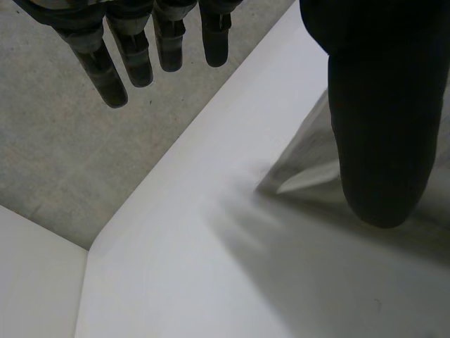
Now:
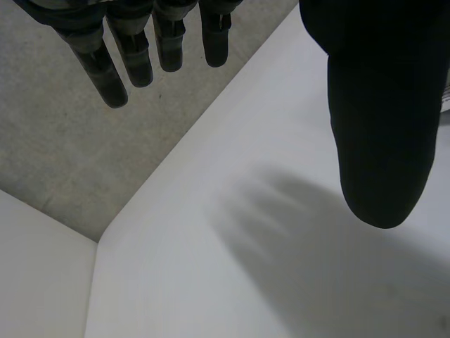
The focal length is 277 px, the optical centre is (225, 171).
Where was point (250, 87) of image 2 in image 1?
[241, 93]
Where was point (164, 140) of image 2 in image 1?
[155, 146]
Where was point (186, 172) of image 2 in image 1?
[177, 179]
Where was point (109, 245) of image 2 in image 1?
[99, 253]
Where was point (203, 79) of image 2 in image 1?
[194, 85]
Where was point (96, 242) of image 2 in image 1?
[87, 250]
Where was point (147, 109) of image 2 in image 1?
[137, 115]
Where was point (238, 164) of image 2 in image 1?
[227, 172]
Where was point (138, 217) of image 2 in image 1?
[128, 225]
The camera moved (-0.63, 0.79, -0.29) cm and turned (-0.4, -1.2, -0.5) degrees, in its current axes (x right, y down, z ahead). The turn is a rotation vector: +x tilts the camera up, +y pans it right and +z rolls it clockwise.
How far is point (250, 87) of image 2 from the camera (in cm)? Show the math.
Same point in image 1: (241, 93)
Lens distortion: small
With the camera's turn undone = (241, 93) rotated by (0.4, 1.2, 0.5) degrees = (248, 91)
Parallax in y = 91 - 87 = 4 px, too small to triangulate
Depth by eye ≈ 52.7 cm
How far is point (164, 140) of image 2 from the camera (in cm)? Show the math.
Same point in image 1: (155, 146)
Lens distortion: small
With the camera's turn undone = (155, 146) rotated by (0.4, 1.2, 0.5) degrees = (161, 144)
Parallax in y = 144 - 140 = 4 px, too small to triangulate
Depth by eye ≈ 65.3 cm
